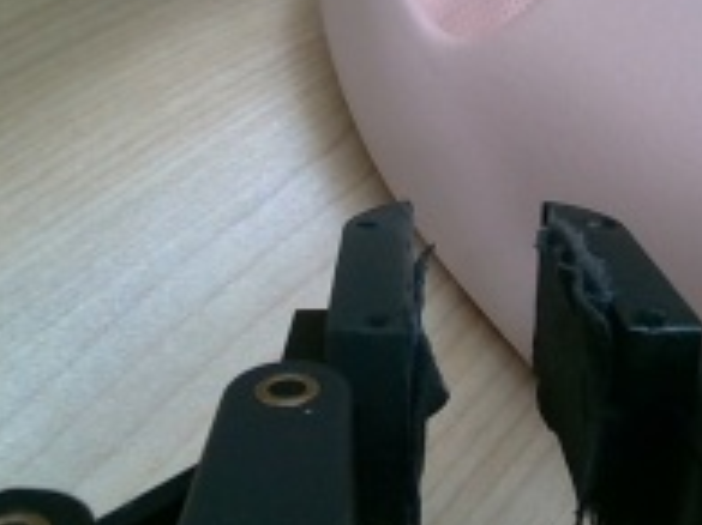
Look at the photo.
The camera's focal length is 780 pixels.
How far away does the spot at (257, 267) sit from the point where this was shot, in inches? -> I'd say 6.2 in.
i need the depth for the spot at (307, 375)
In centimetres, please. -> Estimated at 7.7 cm.
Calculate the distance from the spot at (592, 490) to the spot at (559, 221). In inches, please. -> 1.3 in or so.
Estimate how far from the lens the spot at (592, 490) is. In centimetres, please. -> Maybe 8.1 cm.
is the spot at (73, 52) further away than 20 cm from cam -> no
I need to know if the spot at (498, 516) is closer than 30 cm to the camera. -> yes
